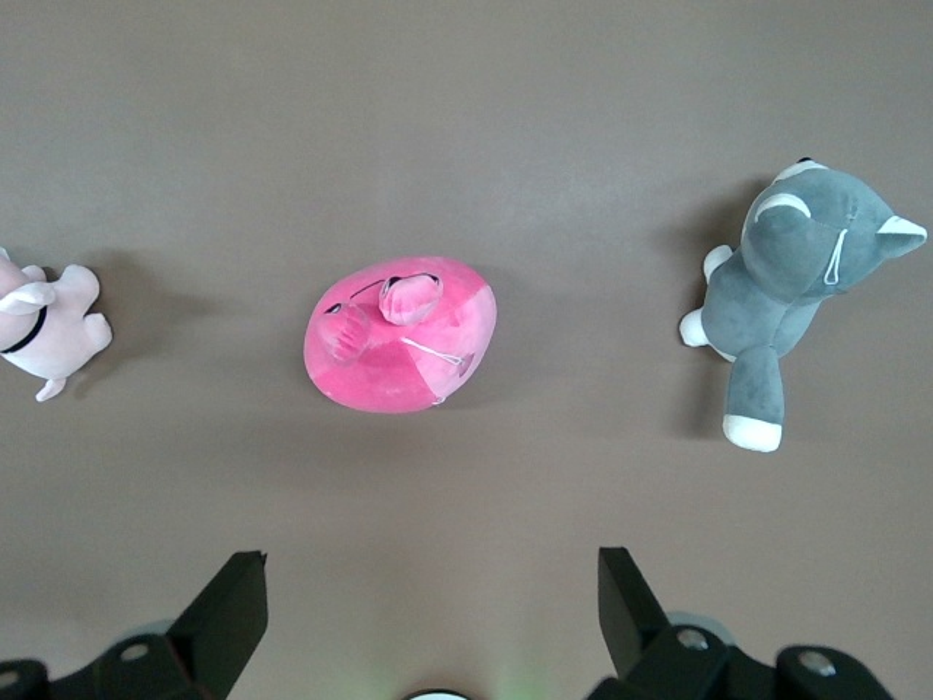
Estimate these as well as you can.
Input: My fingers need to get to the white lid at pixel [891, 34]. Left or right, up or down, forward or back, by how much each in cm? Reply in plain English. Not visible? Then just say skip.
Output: skip
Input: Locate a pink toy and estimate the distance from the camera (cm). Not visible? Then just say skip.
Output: [401, 336], 47.1 centimeters
